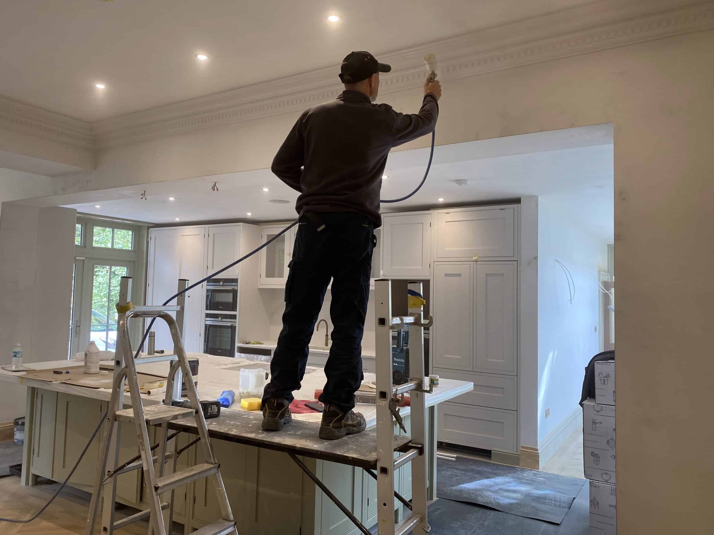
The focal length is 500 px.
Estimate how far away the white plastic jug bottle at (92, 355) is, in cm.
336.7
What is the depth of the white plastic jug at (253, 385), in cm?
272.7
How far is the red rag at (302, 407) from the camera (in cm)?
237.1
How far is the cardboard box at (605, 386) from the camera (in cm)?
285.5
